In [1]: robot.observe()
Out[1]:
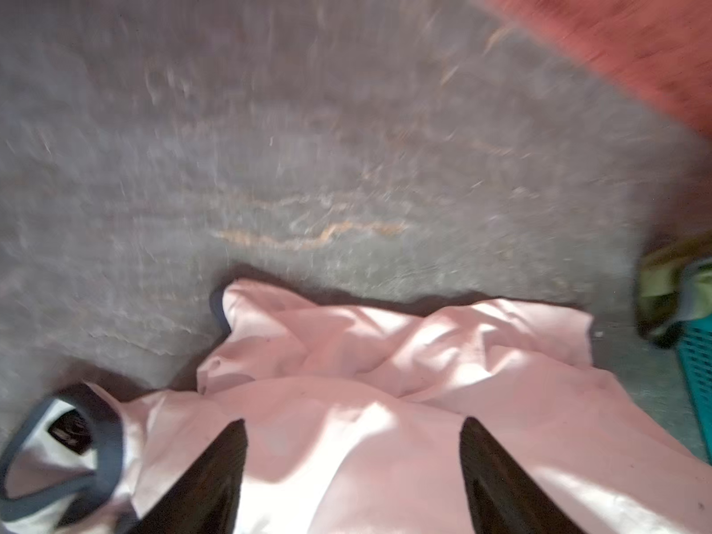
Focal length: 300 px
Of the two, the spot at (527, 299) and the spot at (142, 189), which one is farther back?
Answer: The spot at (527, 299).
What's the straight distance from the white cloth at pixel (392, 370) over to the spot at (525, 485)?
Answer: Approx. 20.5 centimeters.
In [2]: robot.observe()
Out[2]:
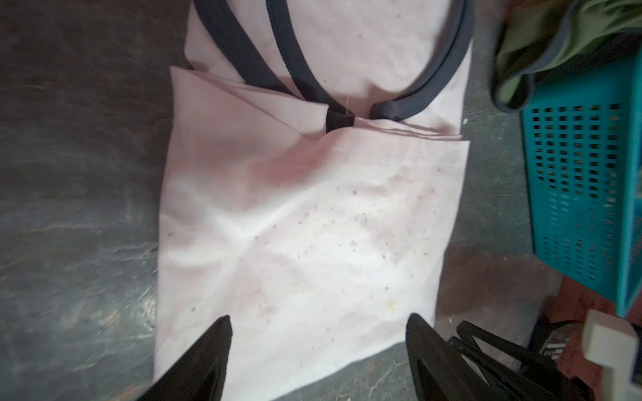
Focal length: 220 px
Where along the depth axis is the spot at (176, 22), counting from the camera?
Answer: Approx. 13.0 centimeters.
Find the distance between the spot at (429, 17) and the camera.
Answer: Approx. 20.8 centimeters.
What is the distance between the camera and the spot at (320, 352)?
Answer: Approx. 18.6 centimeters.
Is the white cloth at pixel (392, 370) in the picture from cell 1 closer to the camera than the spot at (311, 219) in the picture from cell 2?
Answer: No.
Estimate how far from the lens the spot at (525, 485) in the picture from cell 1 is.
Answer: Approx. 6.8 centimeters.
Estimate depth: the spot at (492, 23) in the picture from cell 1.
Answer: Approx. 32.9 centimeters.
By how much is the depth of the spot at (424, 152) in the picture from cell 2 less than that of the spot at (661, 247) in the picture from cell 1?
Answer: 20.1 centimeters.
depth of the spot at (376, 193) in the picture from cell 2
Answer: Approx. 17.7 centimeters.
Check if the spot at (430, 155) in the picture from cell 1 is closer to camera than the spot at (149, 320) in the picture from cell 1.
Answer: No.
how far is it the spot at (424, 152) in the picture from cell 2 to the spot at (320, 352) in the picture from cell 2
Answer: Approx. 18.2 centimeters.
